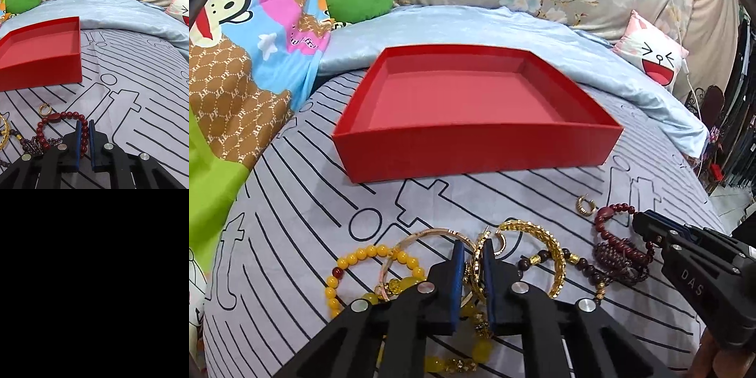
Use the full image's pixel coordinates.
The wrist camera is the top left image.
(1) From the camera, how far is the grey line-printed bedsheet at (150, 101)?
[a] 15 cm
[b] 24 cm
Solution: a
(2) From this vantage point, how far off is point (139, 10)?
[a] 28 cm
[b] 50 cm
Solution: b
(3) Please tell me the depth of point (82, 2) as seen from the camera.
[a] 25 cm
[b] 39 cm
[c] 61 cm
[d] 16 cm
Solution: c
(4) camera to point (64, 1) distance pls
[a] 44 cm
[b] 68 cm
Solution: b
